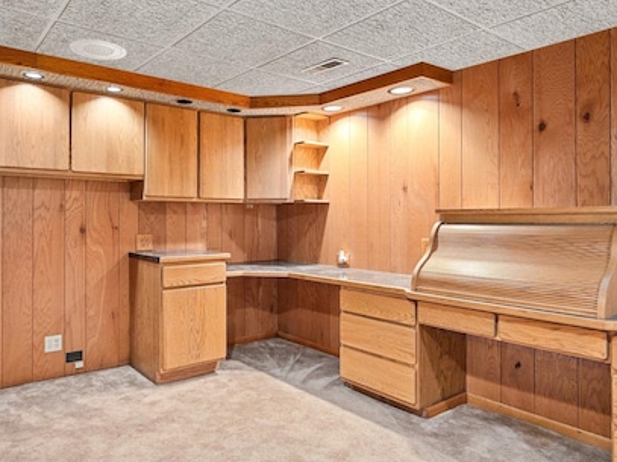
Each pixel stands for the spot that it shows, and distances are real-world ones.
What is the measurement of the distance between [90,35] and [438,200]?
2628mm

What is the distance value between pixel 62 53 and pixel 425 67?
242 cm

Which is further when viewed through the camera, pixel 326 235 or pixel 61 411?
pixel 326 235

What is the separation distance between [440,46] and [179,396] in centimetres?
290

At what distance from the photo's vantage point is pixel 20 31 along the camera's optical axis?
8.14 ft

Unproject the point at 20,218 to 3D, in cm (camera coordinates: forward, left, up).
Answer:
(336, 219, 9)

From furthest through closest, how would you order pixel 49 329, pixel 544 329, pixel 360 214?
pixel 360 214 → pixel 49 329 → pixel 544 329

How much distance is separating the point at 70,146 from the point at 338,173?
232cm

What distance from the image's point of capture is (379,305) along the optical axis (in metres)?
3.27

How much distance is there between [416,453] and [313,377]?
49.7 inches

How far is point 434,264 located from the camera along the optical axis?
10.0 feet

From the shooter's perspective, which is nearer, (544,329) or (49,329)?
(544,329)

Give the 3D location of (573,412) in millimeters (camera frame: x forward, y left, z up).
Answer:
(2949, -1518, -1049)

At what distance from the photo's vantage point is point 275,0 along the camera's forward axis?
7.36 feet

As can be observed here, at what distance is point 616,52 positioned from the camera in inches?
109

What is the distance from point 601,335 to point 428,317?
0.90 metres

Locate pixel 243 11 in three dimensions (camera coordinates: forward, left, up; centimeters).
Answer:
(234, 34, 112)

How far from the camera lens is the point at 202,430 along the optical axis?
2.79 m

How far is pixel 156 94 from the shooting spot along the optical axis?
3.54 metres

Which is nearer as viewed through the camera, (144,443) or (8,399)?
(144,443)

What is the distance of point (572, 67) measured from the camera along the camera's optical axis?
115 inches

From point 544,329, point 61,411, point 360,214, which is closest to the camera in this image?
point 544,329

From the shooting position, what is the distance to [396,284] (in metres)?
3.36
